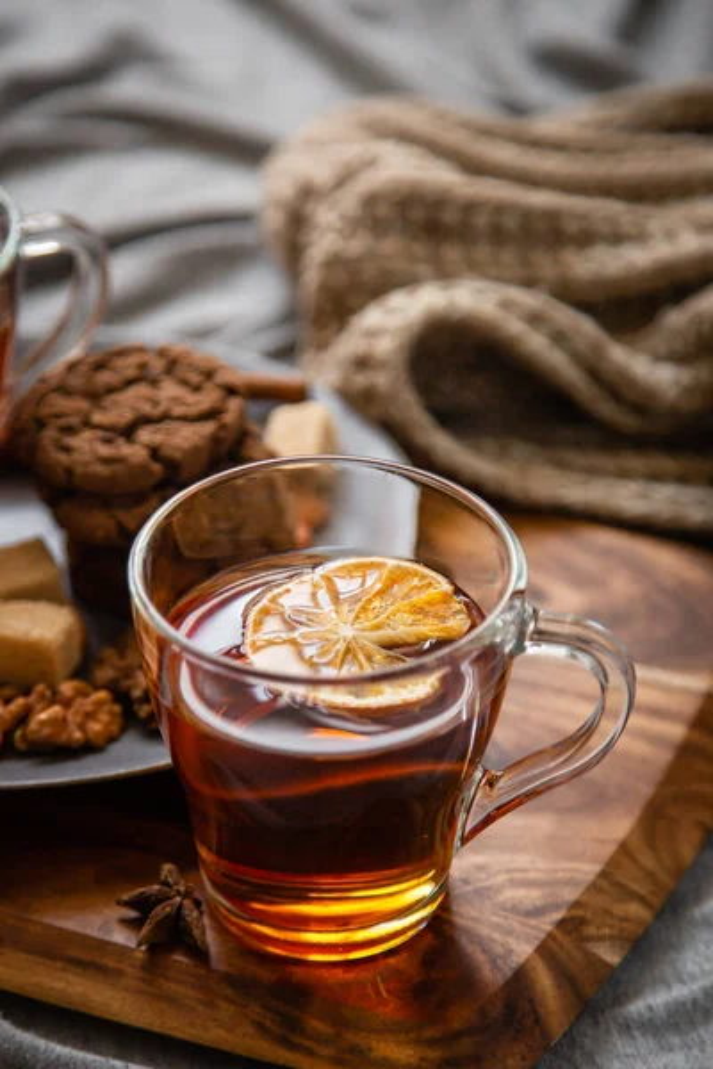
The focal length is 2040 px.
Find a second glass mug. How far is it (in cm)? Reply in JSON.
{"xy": [316, 763], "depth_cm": 41.4}
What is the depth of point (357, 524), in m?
0.506
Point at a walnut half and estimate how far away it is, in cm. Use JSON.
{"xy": [68, 717], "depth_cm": 47.3}
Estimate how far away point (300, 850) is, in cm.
42.9
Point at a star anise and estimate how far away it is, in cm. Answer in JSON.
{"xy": [168, 911], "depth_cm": 44.9}
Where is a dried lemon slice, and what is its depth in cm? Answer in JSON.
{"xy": [355, 626], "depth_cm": 44.1}
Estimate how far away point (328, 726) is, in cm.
41.4
